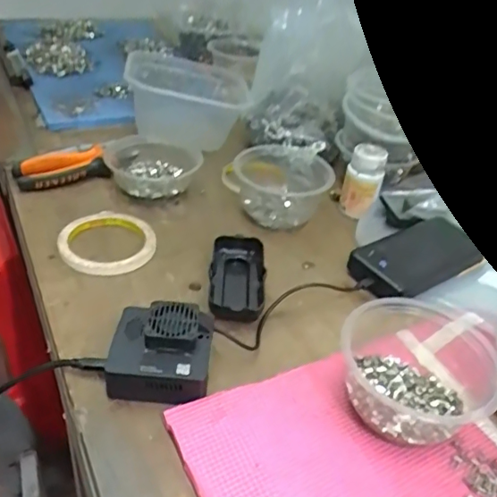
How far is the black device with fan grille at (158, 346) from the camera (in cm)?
42.1
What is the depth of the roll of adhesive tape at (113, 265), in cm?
55.8
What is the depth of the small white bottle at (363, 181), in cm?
64.0
